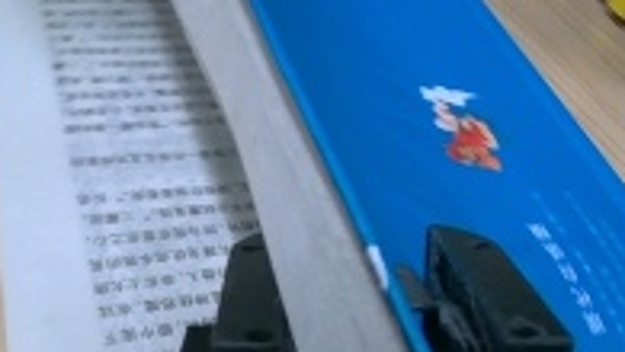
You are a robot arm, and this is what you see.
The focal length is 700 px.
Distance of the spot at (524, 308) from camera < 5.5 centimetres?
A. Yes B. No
B.
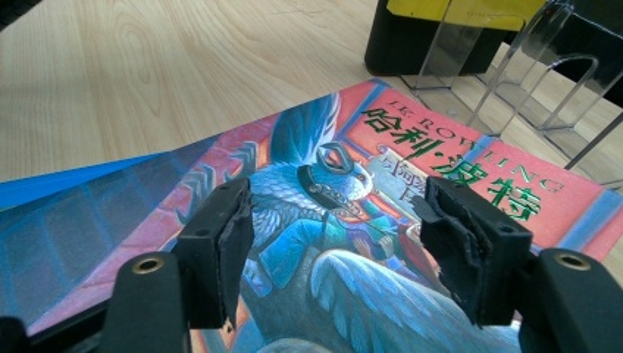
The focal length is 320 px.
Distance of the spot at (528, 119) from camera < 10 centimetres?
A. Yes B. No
B.
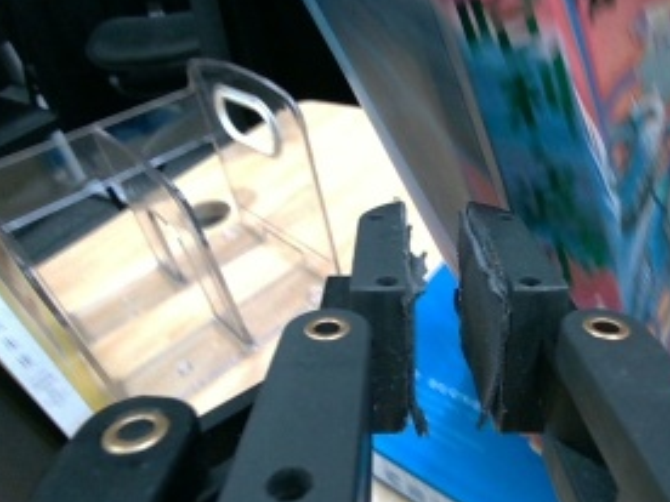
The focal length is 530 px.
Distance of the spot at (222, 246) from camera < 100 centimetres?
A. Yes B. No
A.
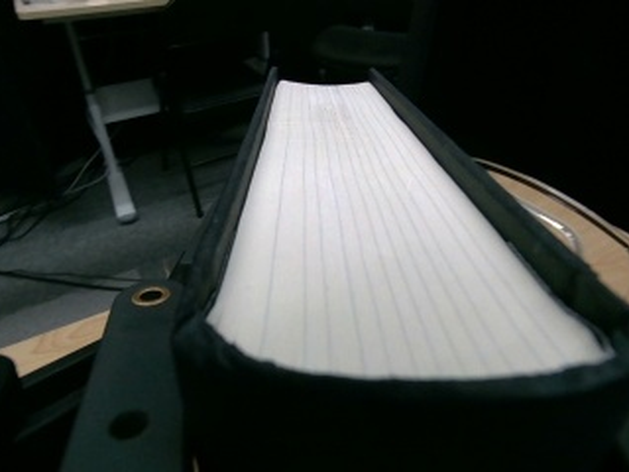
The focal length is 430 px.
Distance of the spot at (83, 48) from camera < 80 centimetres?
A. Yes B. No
B.
